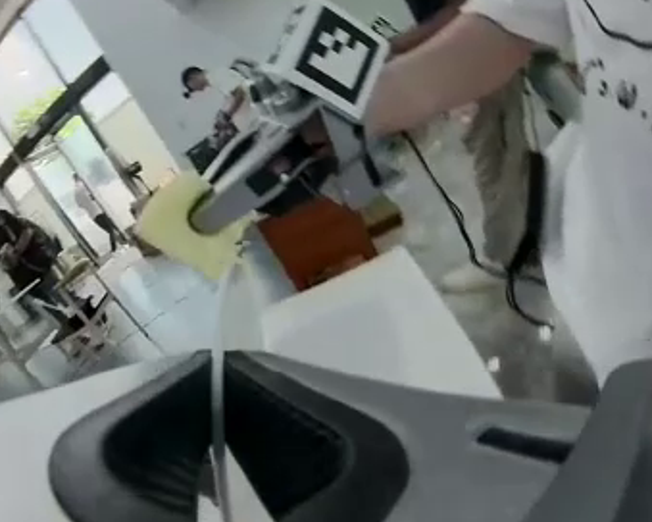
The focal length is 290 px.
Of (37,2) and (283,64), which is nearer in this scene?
(283,64)

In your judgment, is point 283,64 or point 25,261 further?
point 25,261

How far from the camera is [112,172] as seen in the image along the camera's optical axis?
3368 mm

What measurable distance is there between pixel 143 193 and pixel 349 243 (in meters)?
3.611

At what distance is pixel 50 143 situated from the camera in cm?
284.2

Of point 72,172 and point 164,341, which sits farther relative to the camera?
point 72,172

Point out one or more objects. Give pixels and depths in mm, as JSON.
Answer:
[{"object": "white plate", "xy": [220, 428], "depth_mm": 100}]

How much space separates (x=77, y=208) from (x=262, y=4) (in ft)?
13.689

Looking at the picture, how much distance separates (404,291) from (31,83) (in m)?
5.335

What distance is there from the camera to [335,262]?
1444 millimetres

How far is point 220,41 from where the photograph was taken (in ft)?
8.648

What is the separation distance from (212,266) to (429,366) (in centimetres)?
31.5

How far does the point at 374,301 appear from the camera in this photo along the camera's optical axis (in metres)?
0.528

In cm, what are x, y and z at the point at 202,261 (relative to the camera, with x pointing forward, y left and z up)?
(21.7, 9.6, -0.2)

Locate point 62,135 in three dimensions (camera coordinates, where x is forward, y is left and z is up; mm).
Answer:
(2867, 3850, 1847)

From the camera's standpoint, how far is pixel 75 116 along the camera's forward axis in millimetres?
2790

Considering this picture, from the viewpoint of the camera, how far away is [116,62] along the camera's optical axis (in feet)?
7.817

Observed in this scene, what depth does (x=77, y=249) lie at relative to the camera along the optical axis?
378.5 centimetres
